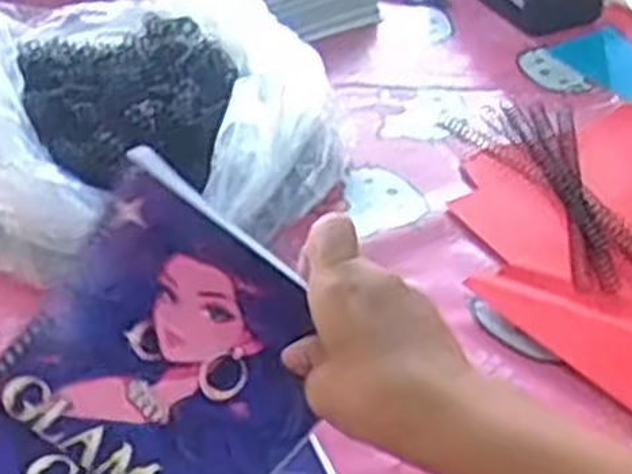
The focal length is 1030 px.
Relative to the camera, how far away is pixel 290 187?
0.682m

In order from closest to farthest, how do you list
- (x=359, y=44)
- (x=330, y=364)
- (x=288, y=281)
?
(x=330, y=364) < (x=288, y=281) < (x=359, y=44)

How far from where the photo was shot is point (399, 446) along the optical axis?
0.414 meters

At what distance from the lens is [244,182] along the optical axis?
25.13 inches

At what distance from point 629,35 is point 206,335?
55.4cm

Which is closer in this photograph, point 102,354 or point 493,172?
point 102,354

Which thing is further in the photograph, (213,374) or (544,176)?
(544,176)

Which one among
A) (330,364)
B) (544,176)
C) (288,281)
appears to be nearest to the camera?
(330,364)

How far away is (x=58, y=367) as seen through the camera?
1.758 feet

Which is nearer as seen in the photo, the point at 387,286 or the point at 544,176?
the point at 387,286

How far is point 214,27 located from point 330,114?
0.106 metres

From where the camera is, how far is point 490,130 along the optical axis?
30.39 inches

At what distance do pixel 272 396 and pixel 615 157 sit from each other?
36.3 cm

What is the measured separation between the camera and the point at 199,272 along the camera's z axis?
20.02 inches

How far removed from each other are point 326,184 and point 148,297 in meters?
0.215

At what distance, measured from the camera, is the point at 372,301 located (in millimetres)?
443

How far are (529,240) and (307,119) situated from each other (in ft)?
0.549

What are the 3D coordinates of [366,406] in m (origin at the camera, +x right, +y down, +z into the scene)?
(0.021, 0.069, 0.423)

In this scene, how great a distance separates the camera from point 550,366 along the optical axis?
57.3 centimetres

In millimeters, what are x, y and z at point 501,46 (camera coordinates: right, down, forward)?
(162, -166, 890)

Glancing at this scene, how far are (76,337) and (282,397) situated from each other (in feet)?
0.362

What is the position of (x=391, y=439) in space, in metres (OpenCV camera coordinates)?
(0.031, 0.082, 0.416)

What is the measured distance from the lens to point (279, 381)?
0.514 meters
